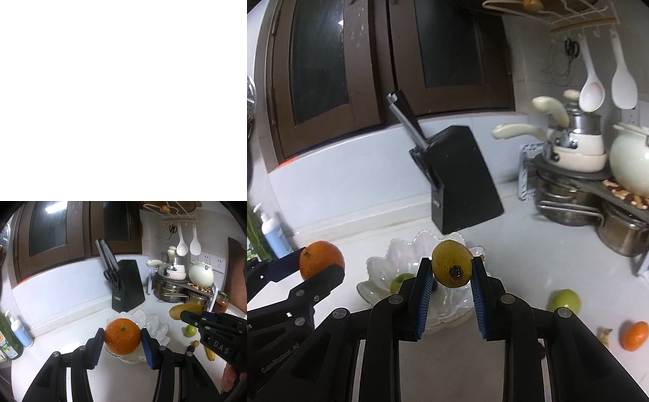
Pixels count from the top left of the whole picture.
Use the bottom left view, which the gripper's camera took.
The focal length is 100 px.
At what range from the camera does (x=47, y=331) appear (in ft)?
1.069

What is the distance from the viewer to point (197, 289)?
0.345 meters

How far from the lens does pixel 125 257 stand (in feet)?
1.471

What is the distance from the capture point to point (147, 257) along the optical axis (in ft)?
1.759

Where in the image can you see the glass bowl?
(154, 323)

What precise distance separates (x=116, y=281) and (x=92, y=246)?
232 mm

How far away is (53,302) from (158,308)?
0.491m

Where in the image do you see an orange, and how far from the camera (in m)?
(122, 338), 0.099 m

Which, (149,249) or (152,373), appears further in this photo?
(149,249)

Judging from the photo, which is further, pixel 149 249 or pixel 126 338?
pixel 149 249

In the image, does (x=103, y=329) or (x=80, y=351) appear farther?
(x=103, y=329)

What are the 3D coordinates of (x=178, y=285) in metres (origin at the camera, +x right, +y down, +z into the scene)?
(0.294, -0.106, 0.426)

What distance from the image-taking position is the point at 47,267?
28.1 centimetres

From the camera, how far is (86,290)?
403 mm

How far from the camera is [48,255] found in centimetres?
26.0

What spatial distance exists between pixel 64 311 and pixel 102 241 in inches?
12.91

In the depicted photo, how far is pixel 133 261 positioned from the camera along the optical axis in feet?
1.161

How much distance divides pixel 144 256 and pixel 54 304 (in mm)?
556

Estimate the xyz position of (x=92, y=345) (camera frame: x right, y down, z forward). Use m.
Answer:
(-0.028, 0.038, 0.081)
